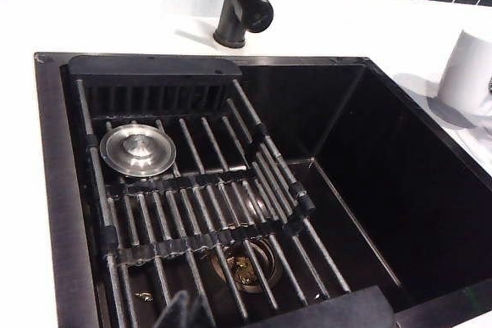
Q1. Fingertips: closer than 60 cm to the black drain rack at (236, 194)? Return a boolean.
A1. true

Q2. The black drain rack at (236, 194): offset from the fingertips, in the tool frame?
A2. right by 1.6 cm / down by 18.0 cm / forward by 30.8 cm

